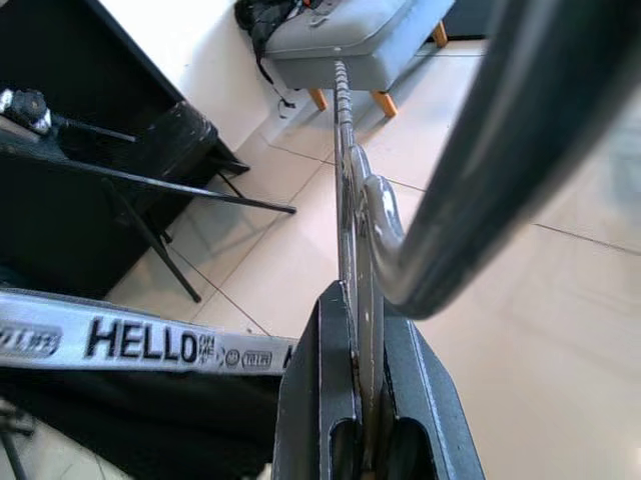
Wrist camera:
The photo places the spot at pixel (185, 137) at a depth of 40 in.
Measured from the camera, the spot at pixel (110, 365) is 10 in away.
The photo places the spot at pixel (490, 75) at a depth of 2 in.
